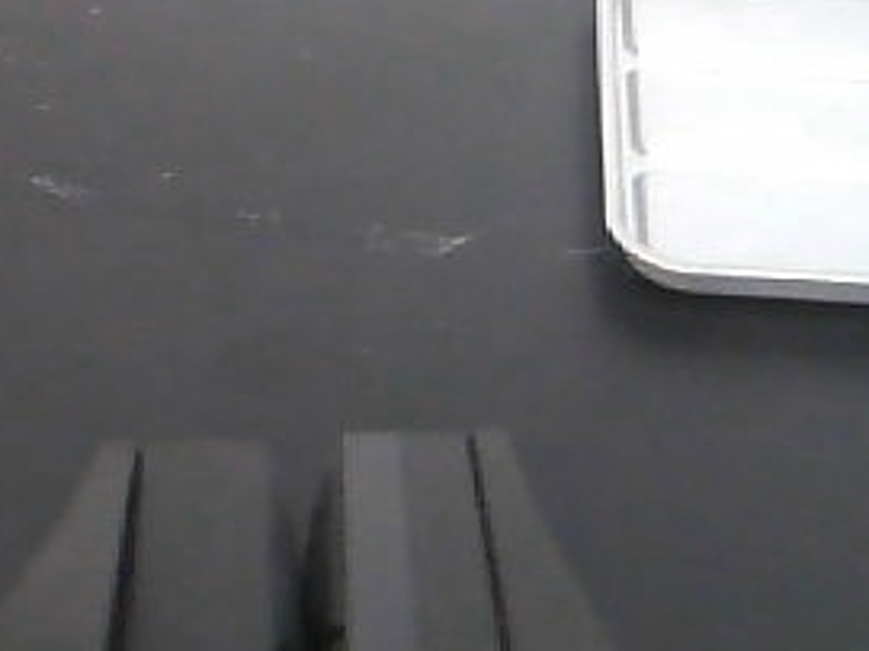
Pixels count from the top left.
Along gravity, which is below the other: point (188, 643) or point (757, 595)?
point (757, 595)
